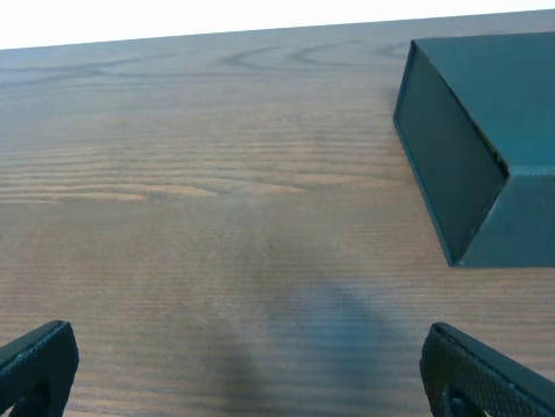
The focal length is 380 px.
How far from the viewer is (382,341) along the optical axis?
0.23 m

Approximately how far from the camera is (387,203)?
309 millimetres

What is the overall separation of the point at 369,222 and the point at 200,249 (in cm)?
13.0

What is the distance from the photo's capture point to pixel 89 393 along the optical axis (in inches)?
8.16

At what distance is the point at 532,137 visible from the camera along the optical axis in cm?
21.7

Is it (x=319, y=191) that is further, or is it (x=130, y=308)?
(x=319, y=191)

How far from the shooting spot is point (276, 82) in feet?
1.46

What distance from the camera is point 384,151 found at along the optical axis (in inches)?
13.99

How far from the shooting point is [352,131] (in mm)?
377

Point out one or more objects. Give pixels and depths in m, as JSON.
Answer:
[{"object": "container", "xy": [520, 127], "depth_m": 0.223}]

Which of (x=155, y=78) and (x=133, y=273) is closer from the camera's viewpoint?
(x=133, y=273)

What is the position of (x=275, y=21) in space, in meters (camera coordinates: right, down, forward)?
(-0.004, -0.279, 0.561)

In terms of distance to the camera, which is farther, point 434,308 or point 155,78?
point 155,78

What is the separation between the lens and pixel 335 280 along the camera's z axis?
26.0 centimetres

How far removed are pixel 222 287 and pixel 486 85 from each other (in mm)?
222

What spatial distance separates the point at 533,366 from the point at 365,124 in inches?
9.58

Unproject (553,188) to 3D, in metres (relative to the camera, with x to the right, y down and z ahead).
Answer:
(0.143, -0.011, 0.206)

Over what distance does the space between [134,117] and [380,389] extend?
1.149ft
